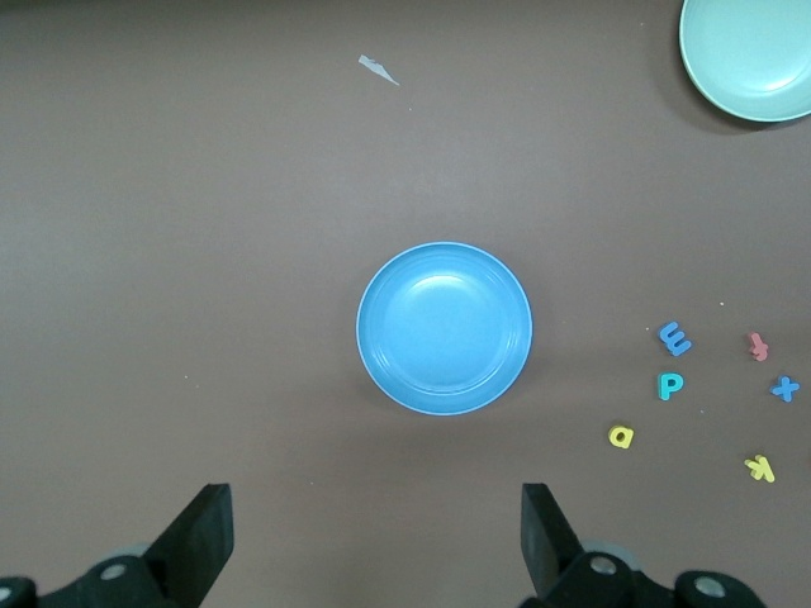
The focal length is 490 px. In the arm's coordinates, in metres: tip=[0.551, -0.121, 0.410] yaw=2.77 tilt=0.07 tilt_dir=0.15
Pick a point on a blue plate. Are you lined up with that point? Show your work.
Blue plate: pixel (444, 313)
Where the gripper would land: (422, 319)
Error right in the picture ≈ 0.025 m
Error up in the picture ≈ 0.007 m
Picture right, in the arm's axes = (cos(yaw), sin(yaw)) = (cos(2.77), sin(2.77)) = (-0.932, 0.363)
Picture up, in the arm's axes = (-sin(yaw), cos(yaw)) = (-0.363, -0.932)
Move = error right × picture right + error up × picture up = 0.025 × (-0.932, 0.363) + 0.007 × (-0.363, -0.932) = (-0.026, 0.003) m
Target = tip + move = (0.551, -0.121) + (-0.026, 0.003) = (0.525, -0.118) m
Length of the move = √((-0.026)² + 0.003²) = 0.026 m
Lined up (within 0.02 m)? 0.026 ≥ 0.02, so no
